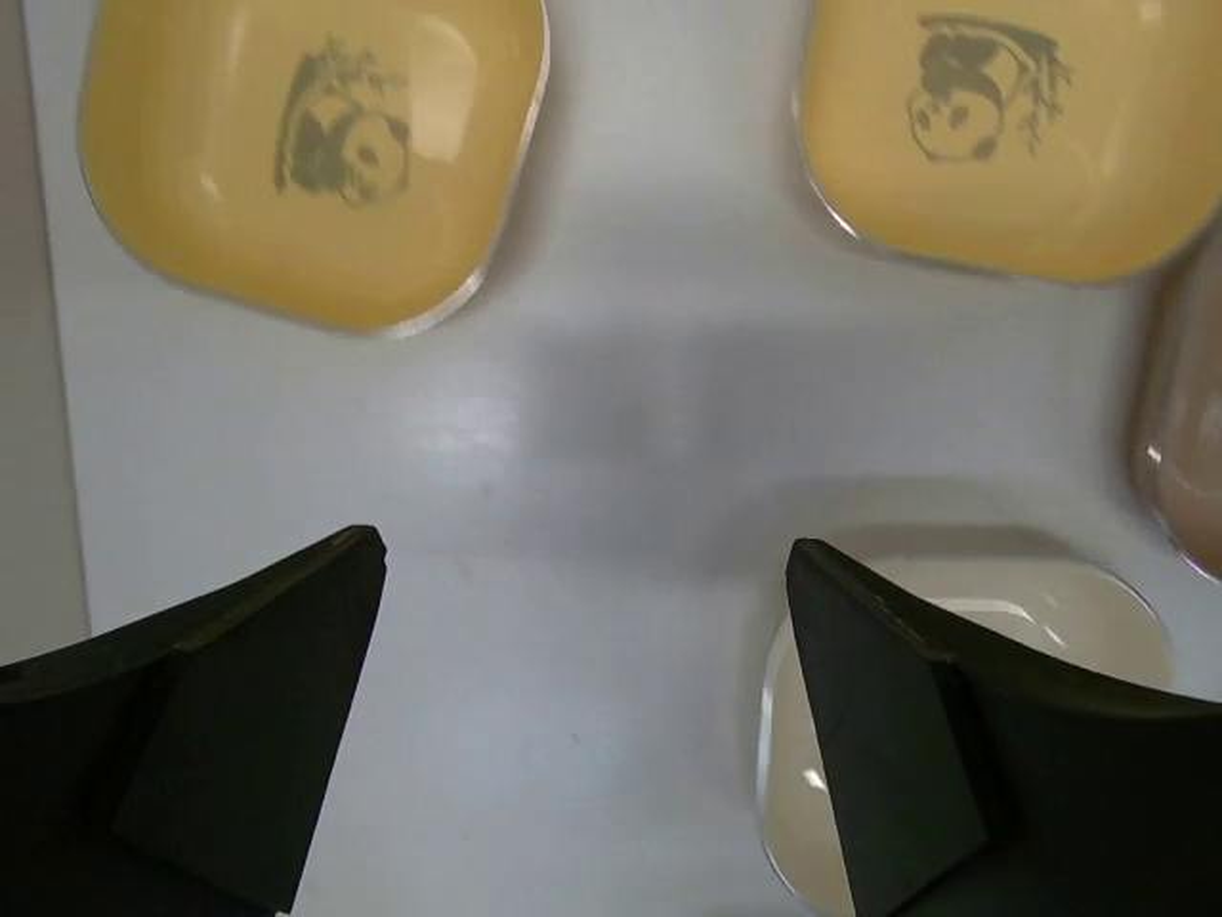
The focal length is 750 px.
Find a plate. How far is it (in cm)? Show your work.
Pixel: (308, 161)
Edges: (84, 167), (518, 167)
Size in the image = 518 - 84 = 434 px
True size ≈ 14.3 cm
Depth = focal length × true size / size in the image = 750 × 14.3 / 434 = 24.7 cm
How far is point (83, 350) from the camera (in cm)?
28.7
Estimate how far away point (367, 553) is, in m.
0.145
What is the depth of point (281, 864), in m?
0.108
